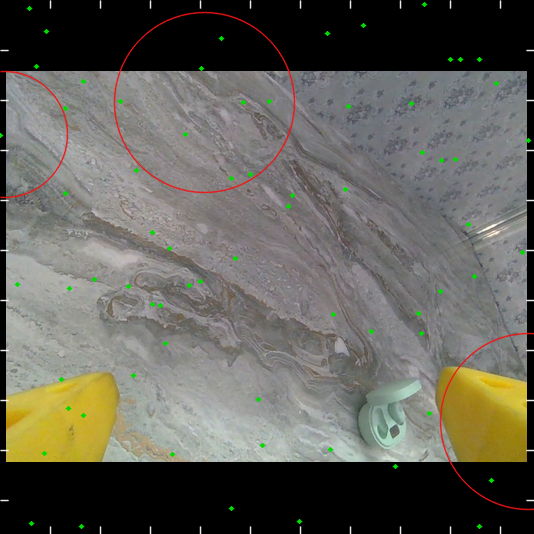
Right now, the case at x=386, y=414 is 0.251 m from the gripper tips.
